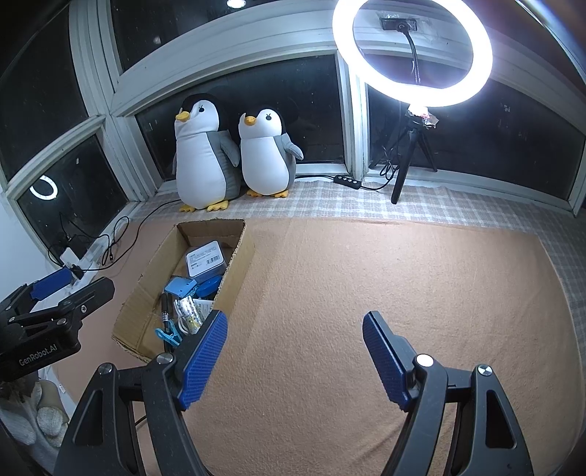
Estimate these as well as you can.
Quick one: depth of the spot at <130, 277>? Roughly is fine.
42cm or so.
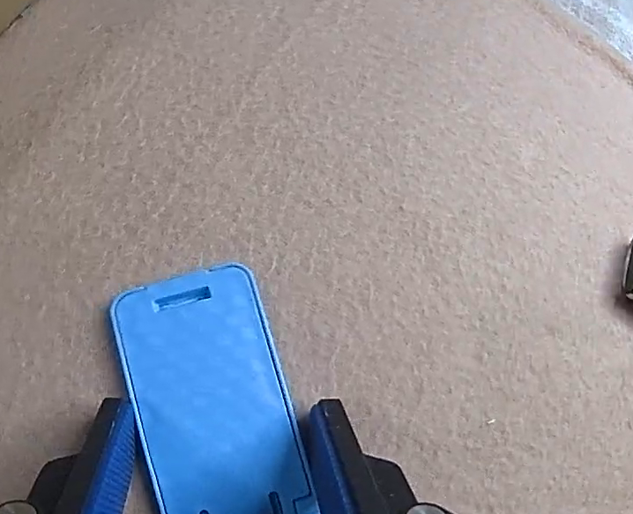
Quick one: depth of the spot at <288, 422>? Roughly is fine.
12cm or so.
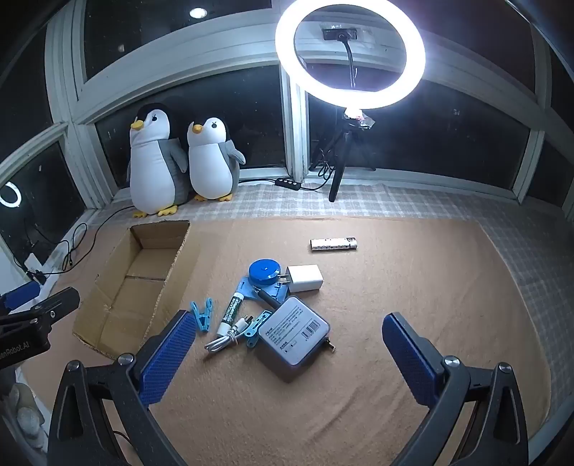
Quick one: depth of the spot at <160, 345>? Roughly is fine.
8cm or so.
